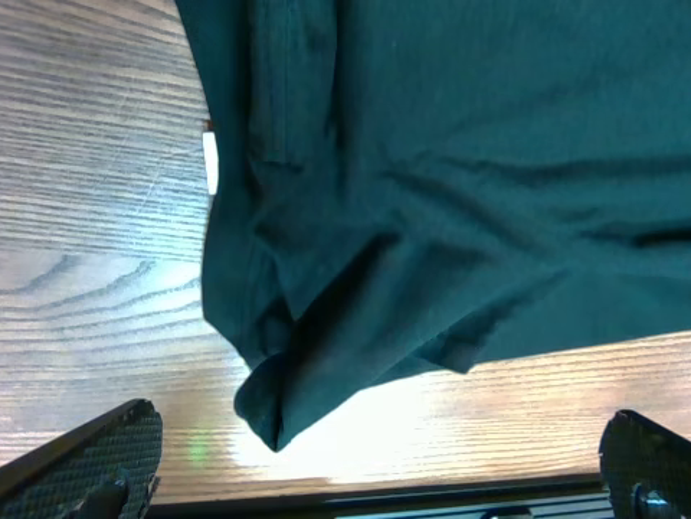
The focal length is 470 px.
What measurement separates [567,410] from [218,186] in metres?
0.300

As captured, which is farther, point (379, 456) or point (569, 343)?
point (379, 456)

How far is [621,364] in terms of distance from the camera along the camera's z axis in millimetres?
318

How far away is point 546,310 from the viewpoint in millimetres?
263

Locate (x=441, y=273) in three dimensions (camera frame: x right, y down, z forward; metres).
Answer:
(0.048, 0.007, 0.229)

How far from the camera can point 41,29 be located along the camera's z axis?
16.0 cm

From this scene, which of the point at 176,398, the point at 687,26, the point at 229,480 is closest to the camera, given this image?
the point at 687,26

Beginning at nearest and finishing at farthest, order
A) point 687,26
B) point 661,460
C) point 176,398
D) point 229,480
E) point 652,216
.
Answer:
point 661,460 < point 687,26 < point 652,216 < point 176,398 < point 229,480

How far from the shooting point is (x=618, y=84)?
19.0cm

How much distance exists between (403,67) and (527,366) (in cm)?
21.6

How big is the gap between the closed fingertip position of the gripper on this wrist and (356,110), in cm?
12.9

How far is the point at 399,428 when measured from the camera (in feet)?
1.053

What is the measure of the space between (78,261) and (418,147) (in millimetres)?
155

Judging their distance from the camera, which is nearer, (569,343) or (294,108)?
(294,108)

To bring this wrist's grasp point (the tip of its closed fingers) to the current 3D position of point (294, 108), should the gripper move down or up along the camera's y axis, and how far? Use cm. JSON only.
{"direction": "up", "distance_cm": 9.2}

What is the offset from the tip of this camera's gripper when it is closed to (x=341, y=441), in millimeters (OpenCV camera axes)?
(-9, 90, 225)

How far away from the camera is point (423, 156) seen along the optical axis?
199mm

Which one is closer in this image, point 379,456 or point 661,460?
point 661,460

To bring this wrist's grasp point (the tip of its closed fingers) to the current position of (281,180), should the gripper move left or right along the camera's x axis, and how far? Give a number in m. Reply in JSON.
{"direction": "left", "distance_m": 0.034}

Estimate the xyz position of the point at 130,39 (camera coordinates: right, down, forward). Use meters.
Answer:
(-0.073, -0.075, 0.165)

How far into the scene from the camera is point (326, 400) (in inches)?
9.95

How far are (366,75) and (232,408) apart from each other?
20.4 cm

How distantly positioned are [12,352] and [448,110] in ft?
0.759

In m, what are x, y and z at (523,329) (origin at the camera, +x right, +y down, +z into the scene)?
(0.106, 0.041, 0.269)

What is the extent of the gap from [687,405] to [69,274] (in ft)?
1.480

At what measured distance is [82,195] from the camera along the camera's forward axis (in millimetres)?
195

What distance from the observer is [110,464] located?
3.23 inches
